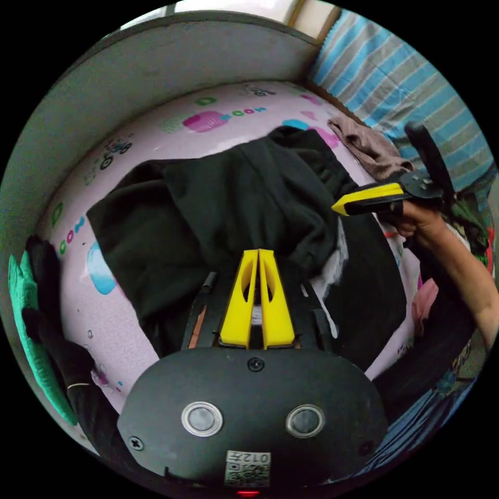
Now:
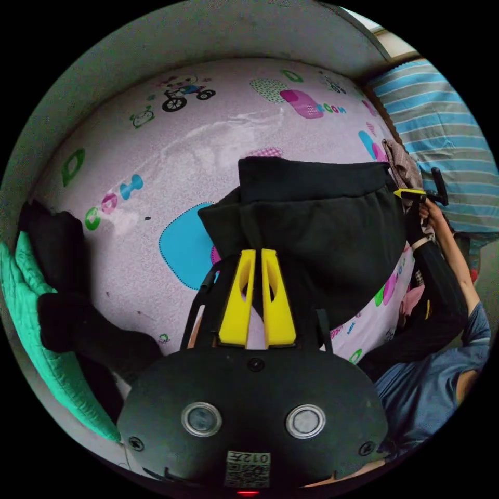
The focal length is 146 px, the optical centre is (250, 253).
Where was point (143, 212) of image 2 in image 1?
[82, 240]
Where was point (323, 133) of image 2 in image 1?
[223, 136]
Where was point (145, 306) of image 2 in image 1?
[81, 306]
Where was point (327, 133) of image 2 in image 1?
[229, 134]
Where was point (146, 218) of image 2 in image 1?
[83, 243]
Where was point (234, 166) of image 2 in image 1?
hidden
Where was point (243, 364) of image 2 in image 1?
on the gripper
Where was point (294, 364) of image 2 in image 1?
on the gripper
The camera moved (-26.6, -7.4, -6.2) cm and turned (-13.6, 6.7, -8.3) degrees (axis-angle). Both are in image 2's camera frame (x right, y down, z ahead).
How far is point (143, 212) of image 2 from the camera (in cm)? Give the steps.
Same point in image 1: (82, 240)
Lens distortion: too large to triangulate
Depth ≈ 21.2 cm
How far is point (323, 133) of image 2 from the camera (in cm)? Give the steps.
Same point in image 1: (223, 136)
Lens distortion: too large to triangulate
Depth ≈ 30.4 cm
